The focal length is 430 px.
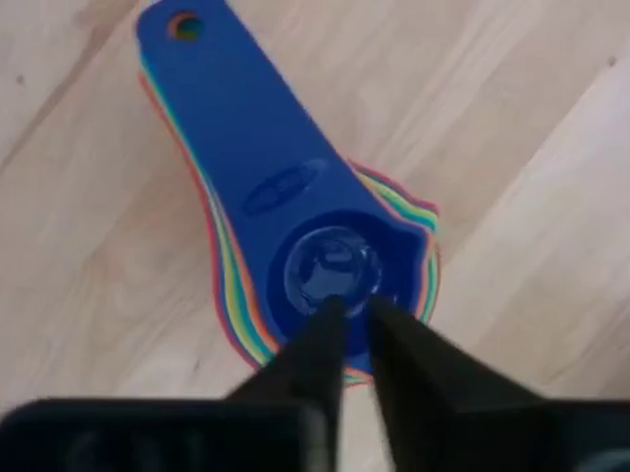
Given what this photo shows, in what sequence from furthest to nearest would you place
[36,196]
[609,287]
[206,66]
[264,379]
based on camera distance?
[609,287], [36,196], [206,66], [264,379]

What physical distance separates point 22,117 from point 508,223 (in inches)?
9.18

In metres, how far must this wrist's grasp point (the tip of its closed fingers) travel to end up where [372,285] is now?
0.030

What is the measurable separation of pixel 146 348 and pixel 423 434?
161 mm

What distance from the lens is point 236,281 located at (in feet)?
0.428

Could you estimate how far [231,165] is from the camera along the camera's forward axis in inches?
4.79

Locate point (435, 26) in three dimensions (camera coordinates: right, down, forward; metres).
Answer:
(0.057, -0.099, 0.201)

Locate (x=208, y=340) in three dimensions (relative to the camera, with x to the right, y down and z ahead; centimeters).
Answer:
(-5.1, 5.0, 20.2)

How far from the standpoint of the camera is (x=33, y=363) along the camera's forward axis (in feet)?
0.607

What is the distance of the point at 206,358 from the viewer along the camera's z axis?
0.203 metres

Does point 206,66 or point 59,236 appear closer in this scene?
point 206,66

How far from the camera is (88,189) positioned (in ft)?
0.586

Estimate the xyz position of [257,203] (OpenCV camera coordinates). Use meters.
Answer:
(-0.017, -0.009, 0.123)

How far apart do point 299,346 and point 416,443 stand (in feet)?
0.083

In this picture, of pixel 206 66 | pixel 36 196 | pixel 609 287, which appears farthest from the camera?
pixel 609 287

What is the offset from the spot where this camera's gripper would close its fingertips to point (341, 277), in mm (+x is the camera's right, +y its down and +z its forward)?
(-1, -6, 26)

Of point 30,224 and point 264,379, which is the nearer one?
point 264,379

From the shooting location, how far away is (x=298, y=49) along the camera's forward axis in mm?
189

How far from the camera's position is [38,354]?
0.607ft

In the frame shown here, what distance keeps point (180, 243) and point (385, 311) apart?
0.408 feet

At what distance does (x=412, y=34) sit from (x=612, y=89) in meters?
0.120

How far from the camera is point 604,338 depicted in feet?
0.849

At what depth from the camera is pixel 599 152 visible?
23.5cm

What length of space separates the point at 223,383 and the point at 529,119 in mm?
206

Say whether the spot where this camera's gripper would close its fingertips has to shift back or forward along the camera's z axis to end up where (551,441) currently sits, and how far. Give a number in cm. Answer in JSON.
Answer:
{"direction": "back", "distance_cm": 7.2}

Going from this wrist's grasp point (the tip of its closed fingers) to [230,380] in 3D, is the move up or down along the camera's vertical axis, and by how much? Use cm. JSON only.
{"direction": "down", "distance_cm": 5.2}

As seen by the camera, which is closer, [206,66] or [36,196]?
[206,66]
